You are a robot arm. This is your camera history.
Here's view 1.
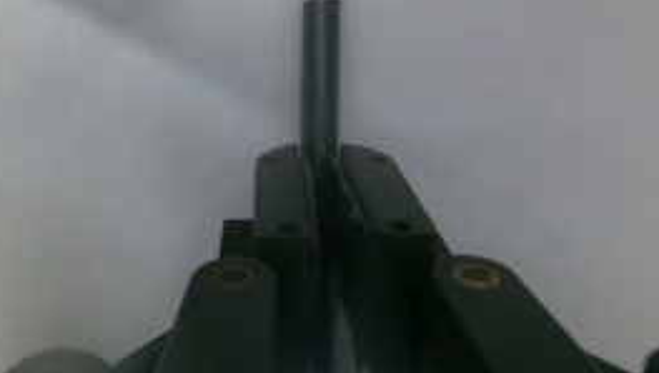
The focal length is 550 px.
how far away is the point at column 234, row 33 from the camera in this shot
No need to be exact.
11 cm
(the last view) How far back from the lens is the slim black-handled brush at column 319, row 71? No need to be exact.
11 cm
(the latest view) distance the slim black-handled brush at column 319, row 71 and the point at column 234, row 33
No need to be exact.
2 cm
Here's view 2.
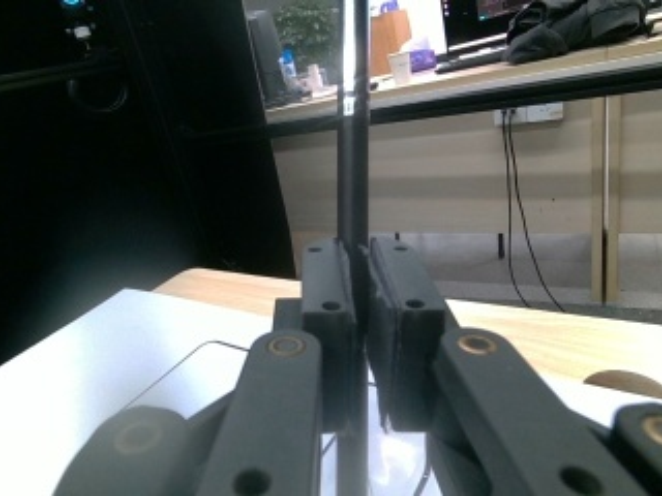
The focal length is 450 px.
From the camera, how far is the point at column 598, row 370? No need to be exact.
32 cm
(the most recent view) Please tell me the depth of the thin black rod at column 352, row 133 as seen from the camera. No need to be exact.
10 cm
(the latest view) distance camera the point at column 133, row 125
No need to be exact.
135 cm
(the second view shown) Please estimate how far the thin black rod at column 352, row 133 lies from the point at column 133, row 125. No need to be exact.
144 cm
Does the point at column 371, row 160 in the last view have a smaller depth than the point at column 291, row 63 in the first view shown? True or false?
false
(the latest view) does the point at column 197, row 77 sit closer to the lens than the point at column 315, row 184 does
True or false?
true
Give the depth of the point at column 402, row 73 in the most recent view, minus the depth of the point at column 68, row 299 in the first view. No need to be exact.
136 cm
